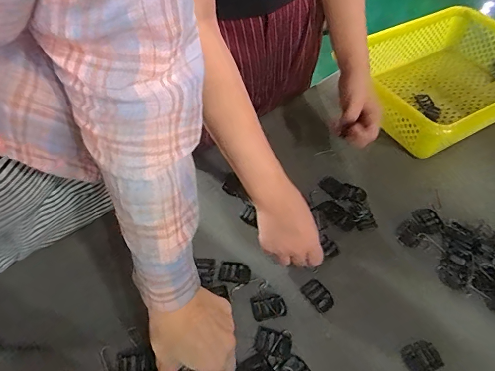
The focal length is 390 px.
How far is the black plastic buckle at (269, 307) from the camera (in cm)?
45.7
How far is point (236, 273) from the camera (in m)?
0.484
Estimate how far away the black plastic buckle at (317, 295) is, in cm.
46.9
